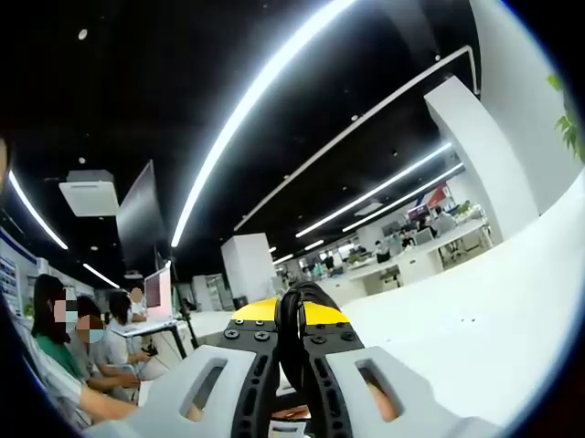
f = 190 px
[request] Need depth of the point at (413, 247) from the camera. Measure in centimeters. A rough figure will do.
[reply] 282 centimeters.
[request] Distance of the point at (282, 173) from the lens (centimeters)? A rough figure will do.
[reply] 337 centimeters.
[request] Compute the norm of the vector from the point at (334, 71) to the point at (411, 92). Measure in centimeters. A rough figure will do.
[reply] 127 centimeters.
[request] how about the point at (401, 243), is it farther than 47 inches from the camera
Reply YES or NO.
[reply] YES.
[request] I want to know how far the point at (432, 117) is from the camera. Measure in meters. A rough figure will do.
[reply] 2.07 meters.
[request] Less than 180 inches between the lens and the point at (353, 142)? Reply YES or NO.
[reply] YES.
